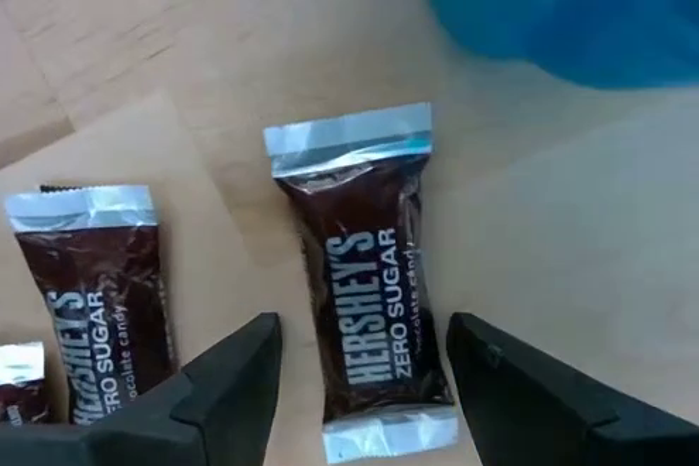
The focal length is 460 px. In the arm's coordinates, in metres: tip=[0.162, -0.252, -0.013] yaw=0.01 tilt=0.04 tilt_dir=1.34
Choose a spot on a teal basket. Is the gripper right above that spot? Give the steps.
Teal basket: at (610, 34)
Where the gripper would land: (372, 337)
Error right in the picture ≈ 0.044 m
Error up in the picture ≈ 0.066 m
Picture right, in the arm's axes = (cos(yaw), sin(yaw)) = (cos(0.01), sin(0.01)) = (1.000, 0.010)
Picture up, in the arm's axes = (-sin(yaw), cos(yaw)) = (-0.010, 1.000)
Move = error right × picture right + error up × picture up = 0.044 × (1.000, 0.010) + 0.066 × (-0.010, 1.000) = (0.043, 0.066) m
Target = tip + move = (0.162, -0.252) + (0.043, 0.066) = (0.205, -0.186) m
Length of the move = √(0.043² + 0.066²) = 0.079 m
Lined up (within 0.02 m)? 0.079 ≥ 0.02, so no
